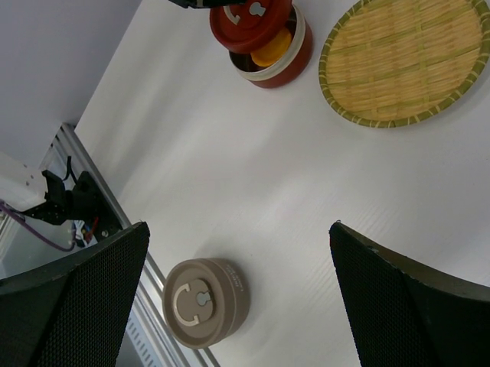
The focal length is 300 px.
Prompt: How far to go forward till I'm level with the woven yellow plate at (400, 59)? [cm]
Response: Roughly 26 centimetres.

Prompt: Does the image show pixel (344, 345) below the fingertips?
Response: Yes.

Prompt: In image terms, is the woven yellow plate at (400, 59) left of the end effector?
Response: No.

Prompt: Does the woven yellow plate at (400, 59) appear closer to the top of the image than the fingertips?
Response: Yes.

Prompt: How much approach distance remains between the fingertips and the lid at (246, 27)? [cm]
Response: Roughly 32 centimetres.

